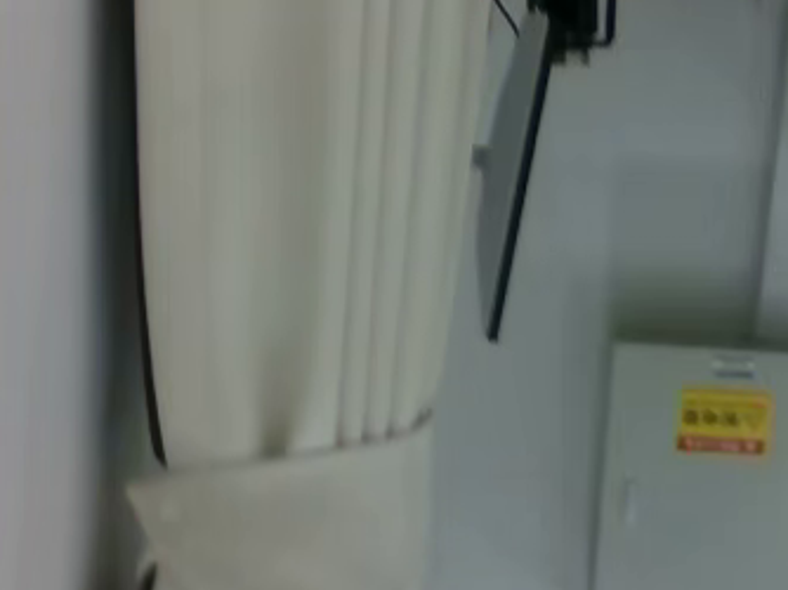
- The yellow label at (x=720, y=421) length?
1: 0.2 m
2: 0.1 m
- 1
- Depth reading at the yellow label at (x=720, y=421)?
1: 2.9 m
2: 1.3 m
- 1
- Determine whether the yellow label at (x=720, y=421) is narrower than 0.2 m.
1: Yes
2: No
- 1
